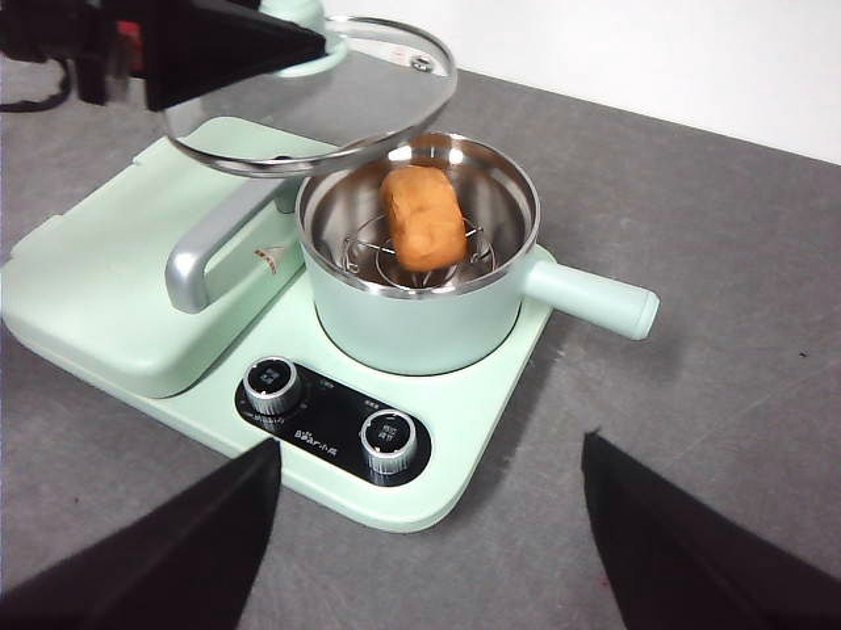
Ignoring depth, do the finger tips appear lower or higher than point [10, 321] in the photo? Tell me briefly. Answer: The finger tips are lower in the photo.
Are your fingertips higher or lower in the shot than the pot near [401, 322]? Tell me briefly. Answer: In the shot, the fingertips appear lower than the pot near [401, 322].
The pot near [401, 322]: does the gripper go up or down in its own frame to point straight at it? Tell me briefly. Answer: Move the gripper down.
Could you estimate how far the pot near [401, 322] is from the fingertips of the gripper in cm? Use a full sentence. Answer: From the end effector fingertips to the pot it is 23.2 centimetres.
